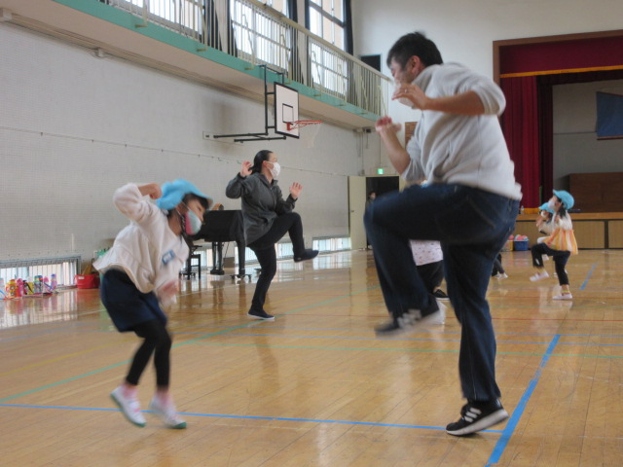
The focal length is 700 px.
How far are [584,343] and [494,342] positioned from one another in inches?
95.2

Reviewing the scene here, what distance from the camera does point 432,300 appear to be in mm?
2619

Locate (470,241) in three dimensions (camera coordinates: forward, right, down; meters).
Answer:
(2.62, 0.60, 0.03)

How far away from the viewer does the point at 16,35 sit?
31.7 feet

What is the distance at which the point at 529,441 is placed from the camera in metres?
2.79

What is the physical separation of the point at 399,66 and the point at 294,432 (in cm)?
160

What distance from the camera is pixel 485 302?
2906mm

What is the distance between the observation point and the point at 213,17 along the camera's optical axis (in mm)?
13578

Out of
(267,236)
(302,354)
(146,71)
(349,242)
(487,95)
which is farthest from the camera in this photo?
(349,242)

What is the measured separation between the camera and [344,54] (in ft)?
62.6

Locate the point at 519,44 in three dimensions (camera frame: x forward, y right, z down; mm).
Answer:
(20250, 6018, -5482)

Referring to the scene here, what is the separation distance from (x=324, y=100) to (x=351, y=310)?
10.6 metres

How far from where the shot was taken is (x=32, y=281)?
31.7 ft

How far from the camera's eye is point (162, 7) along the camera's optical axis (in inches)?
484

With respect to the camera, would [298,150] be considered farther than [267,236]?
Yes

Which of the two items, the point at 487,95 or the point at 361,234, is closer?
the point at 487,95

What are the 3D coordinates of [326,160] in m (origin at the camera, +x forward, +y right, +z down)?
(19.94, 0.43, -2.10)

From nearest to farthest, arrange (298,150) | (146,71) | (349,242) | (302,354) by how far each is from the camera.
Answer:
(302,354)
(146,71)
(298,150)
(349,242)

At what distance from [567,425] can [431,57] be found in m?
1.65

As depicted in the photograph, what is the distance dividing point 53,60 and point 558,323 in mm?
8039

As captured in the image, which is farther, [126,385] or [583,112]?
[583,112]

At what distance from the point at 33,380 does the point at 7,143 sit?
20.3 feet

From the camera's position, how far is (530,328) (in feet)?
18.9
